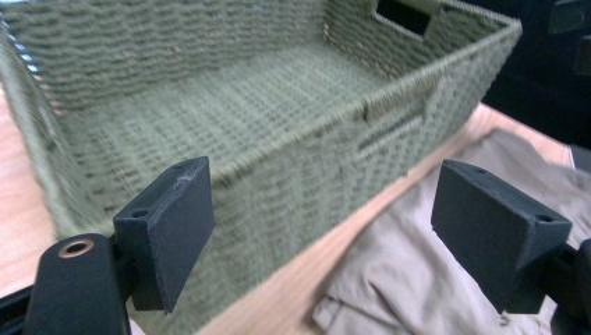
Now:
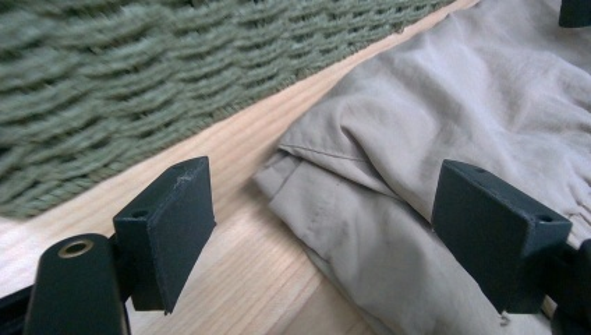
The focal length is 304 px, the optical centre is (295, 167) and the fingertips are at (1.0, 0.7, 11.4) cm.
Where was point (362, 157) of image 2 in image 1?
[384, 304]
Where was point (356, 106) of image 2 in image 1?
[378, 268]
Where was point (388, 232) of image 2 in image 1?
out of view
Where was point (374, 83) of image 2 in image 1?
[388, 240]
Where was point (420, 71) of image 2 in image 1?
[419, 231]
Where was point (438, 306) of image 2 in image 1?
out of view
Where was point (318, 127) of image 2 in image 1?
[353, 282]
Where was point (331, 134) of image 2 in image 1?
[362, 288]
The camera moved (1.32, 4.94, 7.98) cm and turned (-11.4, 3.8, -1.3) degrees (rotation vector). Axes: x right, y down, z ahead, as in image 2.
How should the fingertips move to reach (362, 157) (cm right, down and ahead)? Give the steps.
Same point in image 1: (384, 304)
Lens distortion: small
With the camera's turn undone = (384, 304) rotated by (11.4, -3.8, 1.3) degrees = (355, 236)
Parallax in y = 236 - 157 = 79 px
Pixels from centre = 236 - 167 = 69 px
Depth = (focal length × move down - pixels from centre × move ahead) / parallax = (304 × 4.94 - 69 × 7.98) / 79 = (1501.76 - 550.62) / 79 = 951.14 / 79 = 12.0 cm
Right of the camera = (x - centre x) × depth / focal length = (362 - 295) × 12.0 / 304 = 2.6 cm
Down from the camera = (y - centre y) × depth / focal length = (157 - 167) × 12.0 / 304 = -0.4 cm
Offset = (right, down, depth) - fingertips = (2.6, -0.4, 12.0) - (1.0, 0.7, 11.4) = (1.6, -1.1, 0.6) cm
Between the fingers? maybe
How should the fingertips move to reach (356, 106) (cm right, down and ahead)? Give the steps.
Same point in image 1: (378, 268)
Lens distortion: small
With the camera's turn undone = (378, 268) rotated by (11.4, -3.8, 1.3) degrees = (352, 205)
Parallax in y = 205 - 106 = 99 px
Pixels from centre = 205 - 167 = 38 px
Depth = (focal length × move down - pixels from centre × move ahead) / parallax = (304 × 4.94 - 38 × 7.98) / 99 = (1501.76 - 303.24) / 99 = 1198.52 / 99 = 12.1 cm
Right of the camera = (x - centre x) × depth / focal length = (356 - 295) × 12.1 / 304 = 2.4 cm
Down from the camera = (y - centre y) × depth / focal length = (106 - 167) × 12.1 / 304 = -2.4 cm
Offset = (right, down, depth) - fingertips = (2.4, -2.4, 12.1) - (1.0, 0.7, 11.4) = (1.4, -3.1, 0.7) cm
Between the fingers? no
